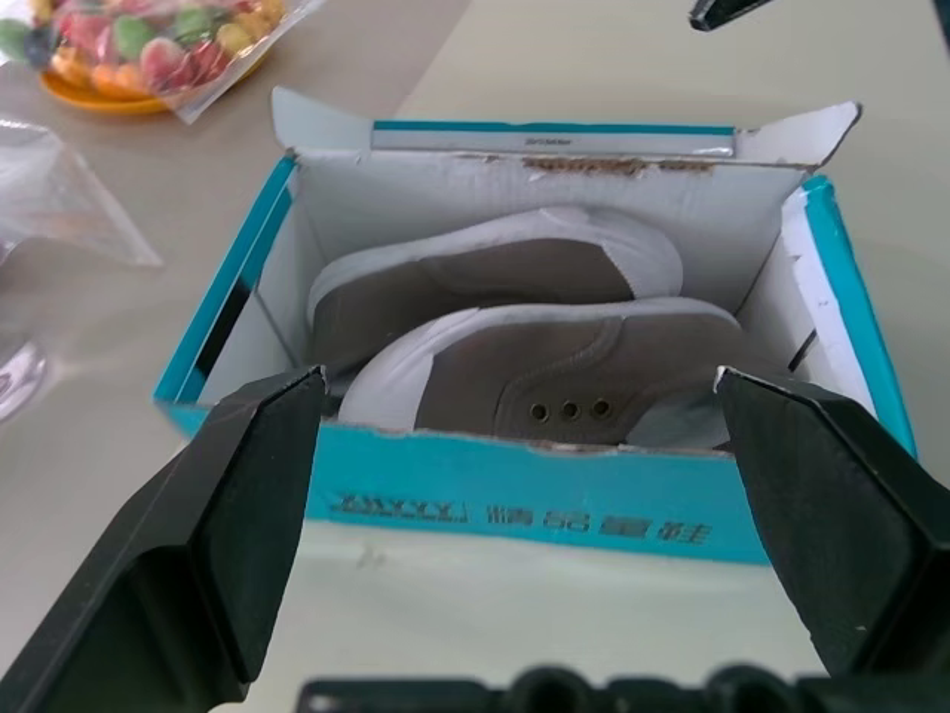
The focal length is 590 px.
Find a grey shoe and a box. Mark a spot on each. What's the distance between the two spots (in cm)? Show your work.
Grey shoe: pixel (552, 256), depth ≈ 22.0 cm
Box: pixel (753, 223), depth ≈ 22.6 cm
Offset in the image plane ≈ 8.0 cm
Depth offset = 22.6 − 22.0 = 0.6 cm
Total distance = √(offset in the image plane² + depth offset²) = √(8.0² + 0.6²) = 8.0 cm
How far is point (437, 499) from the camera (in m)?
0.199
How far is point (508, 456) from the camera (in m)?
0.166
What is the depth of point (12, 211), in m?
0.284
